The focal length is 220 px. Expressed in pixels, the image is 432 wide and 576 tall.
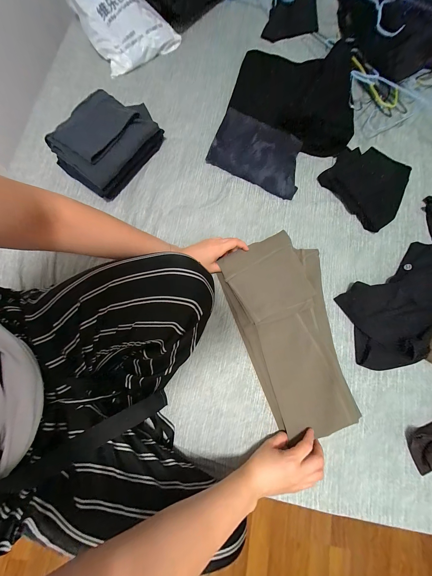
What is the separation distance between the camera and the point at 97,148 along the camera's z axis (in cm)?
46.2

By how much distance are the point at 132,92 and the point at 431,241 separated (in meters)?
0.88

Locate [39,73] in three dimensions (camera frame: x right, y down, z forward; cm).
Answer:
(-52.4, -63.8, 65.1)

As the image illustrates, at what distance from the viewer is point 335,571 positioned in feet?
2.41

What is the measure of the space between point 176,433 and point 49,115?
39.64 inches

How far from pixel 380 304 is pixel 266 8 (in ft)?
2.99

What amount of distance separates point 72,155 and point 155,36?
1.579ft

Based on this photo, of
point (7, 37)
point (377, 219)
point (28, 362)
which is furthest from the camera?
point (7, 37)

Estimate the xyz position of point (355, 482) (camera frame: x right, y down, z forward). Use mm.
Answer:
(250, 349, 393)

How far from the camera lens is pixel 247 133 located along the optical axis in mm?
521

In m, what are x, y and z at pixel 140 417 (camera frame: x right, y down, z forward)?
(-0.132, 0.227, 0.385)

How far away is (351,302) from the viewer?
45.6cm

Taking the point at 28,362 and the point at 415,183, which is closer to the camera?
the point at 28,362

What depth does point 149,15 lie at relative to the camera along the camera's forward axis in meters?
0.61

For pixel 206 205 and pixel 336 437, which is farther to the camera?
pixel 206 205

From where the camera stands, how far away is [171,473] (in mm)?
375

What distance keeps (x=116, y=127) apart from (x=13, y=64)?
50.3 cm

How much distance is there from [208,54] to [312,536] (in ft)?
5.40

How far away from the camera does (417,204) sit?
1.687 ft

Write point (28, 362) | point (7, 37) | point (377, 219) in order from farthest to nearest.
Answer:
point (7, 37), point (377, 219), point (28, 362)

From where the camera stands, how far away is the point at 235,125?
520 mm

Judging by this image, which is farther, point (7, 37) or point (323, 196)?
point (7, 37)

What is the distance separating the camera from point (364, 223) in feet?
1.68
